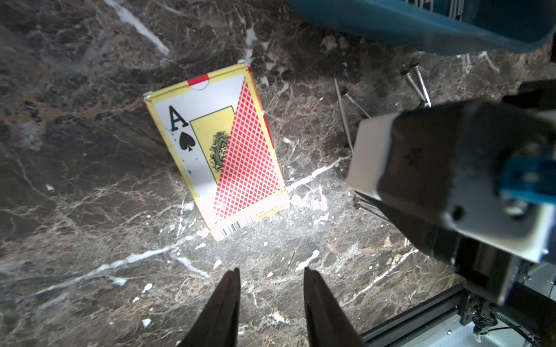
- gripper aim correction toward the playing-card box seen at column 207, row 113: left: 4 cm, up: 6 cm
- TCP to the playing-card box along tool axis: 6 cm
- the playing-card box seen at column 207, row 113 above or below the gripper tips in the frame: above
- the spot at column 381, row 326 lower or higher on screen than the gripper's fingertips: lower
